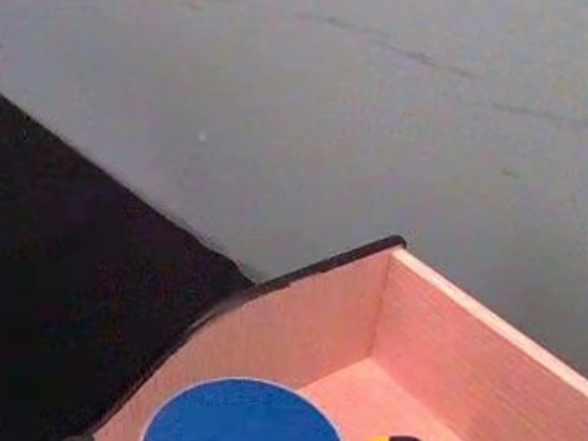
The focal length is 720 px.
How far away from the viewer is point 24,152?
590 millimetres

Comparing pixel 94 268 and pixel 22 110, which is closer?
pixel 94 268

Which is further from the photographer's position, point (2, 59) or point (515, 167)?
point (2, 59)

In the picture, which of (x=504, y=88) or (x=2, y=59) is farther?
(x=2, y=59)

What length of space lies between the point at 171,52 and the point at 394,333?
0.261m

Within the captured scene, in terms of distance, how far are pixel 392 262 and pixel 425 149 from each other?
0.087 meters

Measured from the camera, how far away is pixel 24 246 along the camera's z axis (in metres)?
0.480

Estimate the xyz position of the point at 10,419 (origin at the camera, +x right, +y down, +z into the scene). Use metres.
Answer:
(-0.146, 0.103, 0.354)

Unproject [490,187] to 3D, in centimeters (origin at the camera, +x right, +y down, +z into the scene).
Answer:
(8.3, -1.4, 32.3)

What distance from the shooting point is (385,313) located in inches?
11.15

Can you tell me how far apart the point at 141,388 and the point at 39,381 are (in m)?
0.181

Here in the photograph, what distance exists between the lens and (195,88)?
455 millimetres

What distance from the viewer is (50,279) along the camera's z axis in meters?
0.454

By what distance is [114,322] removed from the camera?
42.5cm

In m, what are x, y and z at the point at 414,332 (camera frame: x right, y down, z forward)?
(0.044, 0.041, 0.272)

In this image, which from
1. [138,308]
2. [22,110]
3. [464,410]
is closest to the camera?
[464,410]

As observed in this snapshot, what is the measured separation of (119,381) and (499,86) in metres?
0.242

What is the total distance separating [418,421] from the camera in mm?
272

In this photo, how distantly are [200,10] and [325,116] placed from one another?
0.108 meters

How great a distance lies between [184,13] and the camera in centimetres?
43.6

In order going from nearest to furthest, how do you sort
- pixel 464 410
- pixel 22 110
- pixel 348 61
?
pixel 464 410, pixel 348 61, pixel 22 110

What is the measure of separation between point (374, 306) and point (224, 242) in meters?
0.225

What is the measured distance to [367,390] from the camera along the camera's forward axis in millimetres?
283
